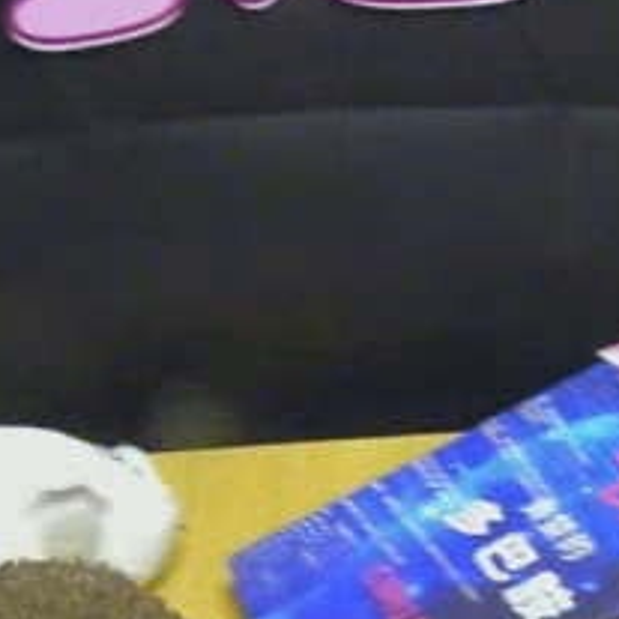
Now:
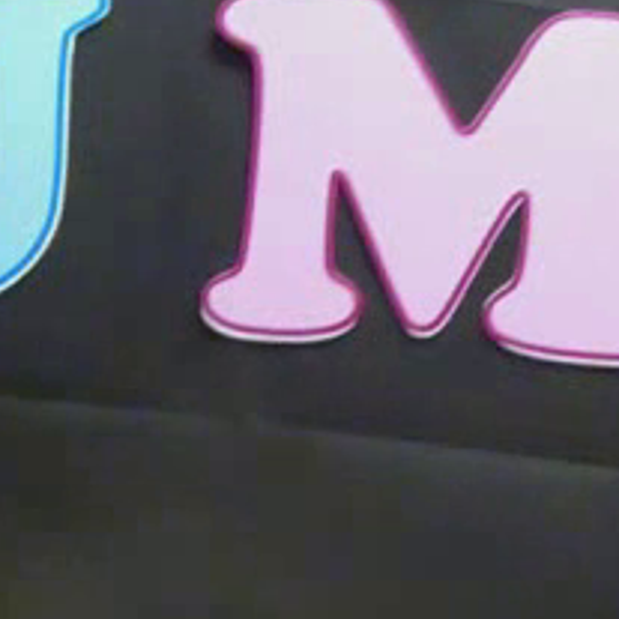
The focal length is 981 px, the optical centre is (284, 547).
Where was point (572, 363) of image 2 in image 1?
[429, 8]
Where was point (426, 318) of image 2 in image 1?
out of view
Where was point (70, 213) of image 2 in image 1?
out of view
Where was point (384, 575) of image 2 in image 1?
[274, 269]
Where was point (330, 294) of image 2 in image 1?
out of view
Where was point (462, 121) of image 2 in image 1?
out of view
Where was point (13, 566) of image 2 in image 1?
out of view
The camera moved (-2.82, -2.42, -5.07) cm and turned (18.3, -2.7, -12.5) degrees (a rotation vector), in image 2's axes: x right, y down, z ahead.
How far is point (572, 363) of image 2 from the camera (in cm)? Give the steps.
In image 1: (429, 8)
Lens distortion: too large to triangulate
Depth by eye ~ 72.7 cm
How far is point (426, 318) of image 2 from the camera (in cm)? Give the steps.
In image 1: out of view, so can't triangulate
Depth by eye ~ 72.7 cm
